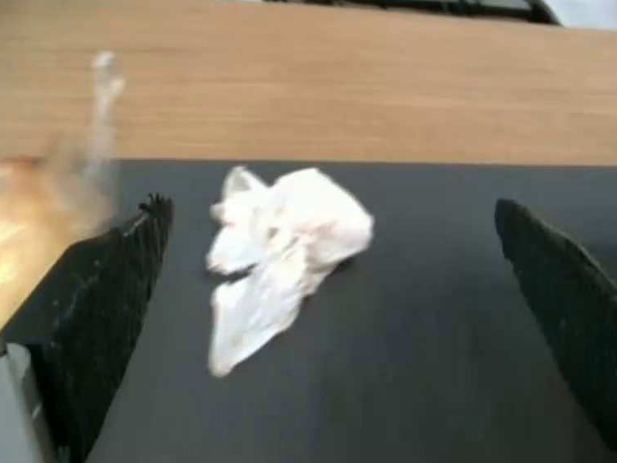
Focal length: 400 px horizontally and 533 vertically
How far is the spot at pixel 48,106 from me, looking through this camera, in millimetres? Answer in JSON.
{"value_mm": 300}

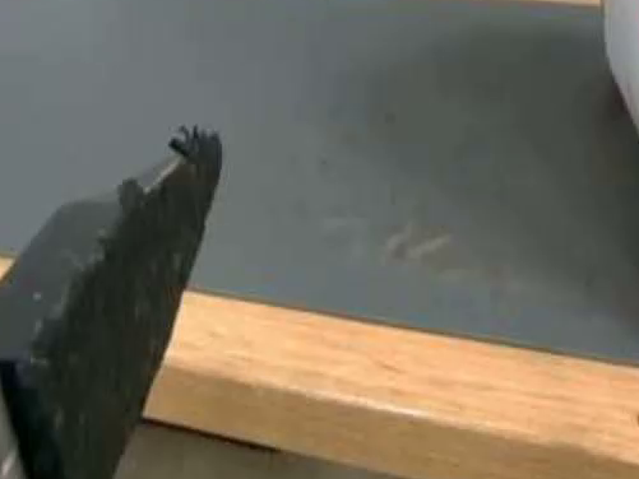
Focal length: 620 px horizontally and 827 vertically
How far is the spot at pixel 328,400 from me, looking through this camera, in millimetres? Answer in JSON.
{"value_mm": 240}

